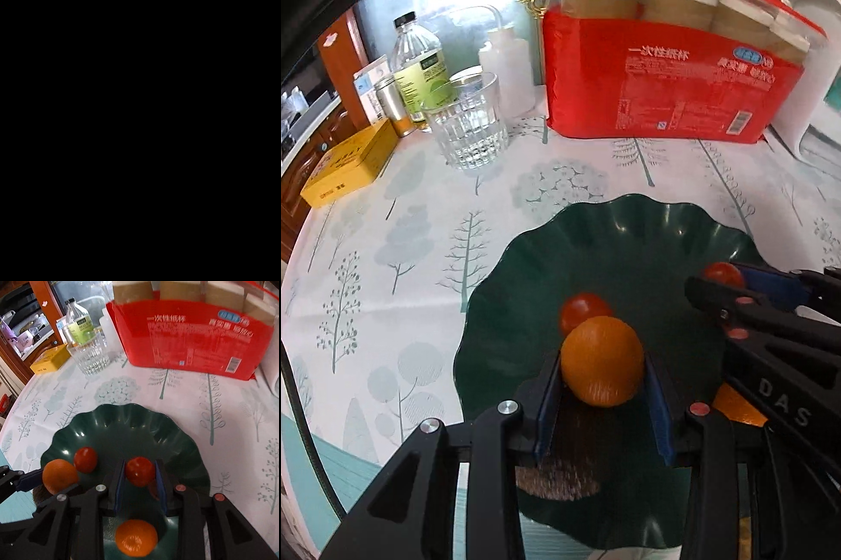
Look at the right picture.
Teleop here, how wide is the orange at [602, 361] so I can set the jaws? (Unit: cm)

3.4 centimetres.

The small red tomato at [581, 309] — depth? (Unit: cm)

14.8 centimetres.

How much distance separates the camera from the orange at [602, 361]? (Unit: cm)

9.5 centimetres.

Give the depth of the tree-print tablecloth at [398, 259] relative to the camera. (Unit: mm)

192 millimetres.

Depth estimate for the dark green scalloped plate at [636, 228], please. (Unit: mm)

189 millimetres.

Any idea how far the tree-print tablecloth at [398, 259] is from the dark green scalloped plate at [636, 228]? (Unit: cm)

21.2 centimetres.

